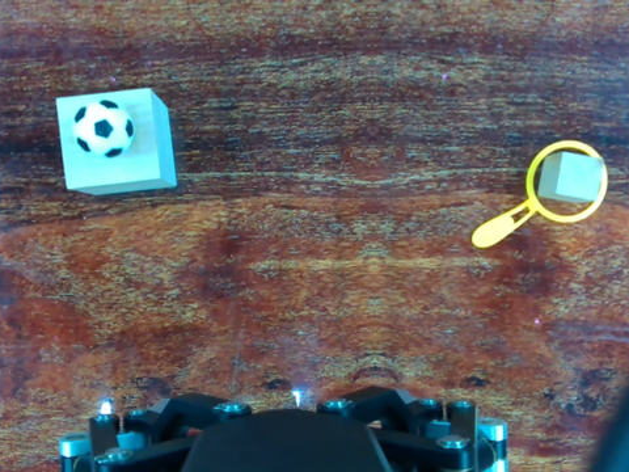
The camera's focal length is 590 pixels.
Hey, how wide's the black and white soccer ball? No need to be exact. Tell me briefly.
34 millimetres
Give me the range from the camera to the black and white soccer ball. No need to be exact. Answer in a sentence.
Its depth is about 350 millimetres.
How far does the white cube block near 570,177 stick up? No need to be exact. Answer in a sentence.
I'd say 31 millimetres.
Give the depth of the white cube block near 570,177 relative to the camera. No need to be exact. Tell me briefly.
Maybe 418 millimetres.
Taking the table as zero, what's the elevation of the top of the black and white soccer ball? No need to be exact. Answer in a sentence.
Its top is 95 millimetres up.
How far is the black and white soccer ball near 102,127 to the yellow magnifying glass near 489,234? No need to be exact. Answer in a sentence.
It comes to 285 millimetres.
